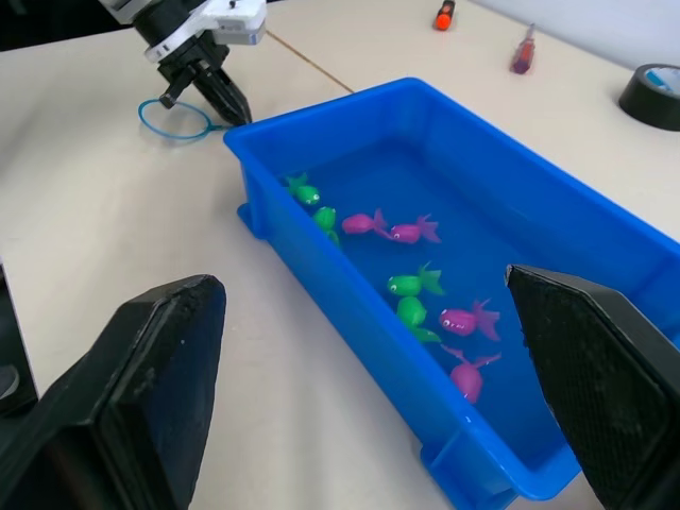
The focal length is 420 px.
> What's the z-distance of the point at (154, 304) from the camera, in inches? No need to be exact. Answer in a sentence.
Measured from the camera, the point at (154, 304) is 3 in away.
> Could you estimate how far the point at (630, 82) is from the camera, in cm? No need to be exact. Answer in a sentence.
Looking through the camera, the point at (630, 82) is about 52 cm away.
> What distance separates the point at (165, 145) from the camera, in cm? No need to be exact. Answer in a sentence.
The point at (165, 145) appears at a camera distance of 41 cm.
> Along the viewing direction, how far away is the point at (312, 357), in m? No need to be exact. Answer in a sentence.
The distance between the lens and the point at (312, 357) is 0.27 m.
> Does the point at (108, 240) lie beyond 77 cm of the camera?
no
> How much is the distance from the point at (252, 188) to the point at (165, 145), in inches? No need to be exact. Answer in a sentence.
The distance of the point at (252, 188) from the point at (165, 145) is about 7 in.
